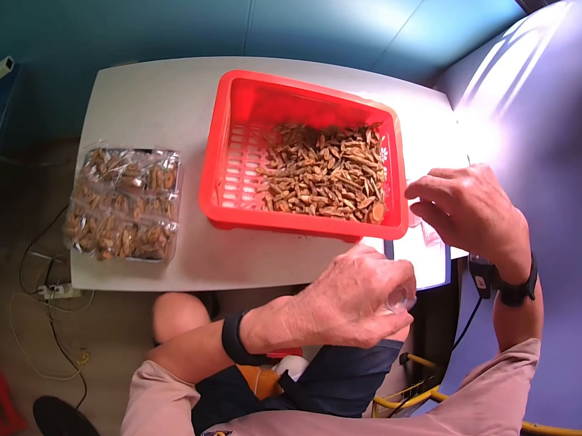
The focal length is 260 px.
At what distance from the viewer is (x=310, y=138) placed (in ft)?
1.502

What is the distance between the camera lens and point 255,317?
0.237 meters

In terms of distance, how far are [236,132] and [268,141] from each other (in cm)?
6.5

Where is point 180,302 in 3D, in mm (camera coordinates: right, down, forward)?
(-175, 138, 380)

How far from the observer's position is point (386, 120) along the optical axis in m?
0.407

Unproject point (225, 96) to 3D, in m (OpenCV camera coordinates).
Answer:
(-0.086, -0.167, 0.324)

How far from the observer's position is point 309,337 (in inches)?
8.24

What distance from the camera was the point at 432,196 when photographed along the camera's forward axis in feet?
0.701

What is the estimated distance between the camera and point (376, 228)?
0.356 m

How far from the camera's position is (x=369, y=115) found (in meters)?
0.420

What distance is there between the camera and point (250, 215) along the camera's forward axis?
1.028ft

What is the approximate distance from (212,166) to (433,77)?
767 mm

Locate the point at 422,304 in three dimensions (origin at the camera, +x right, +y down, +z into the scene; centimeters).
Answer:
(49.8, 31.4, 85.1)

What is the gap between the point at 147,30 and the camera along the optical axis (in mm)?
435

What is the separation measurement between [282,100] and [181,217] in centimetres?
25.5

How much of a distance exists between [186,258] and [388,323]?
323 mm

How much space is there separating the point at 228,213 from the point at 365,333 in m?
0.202
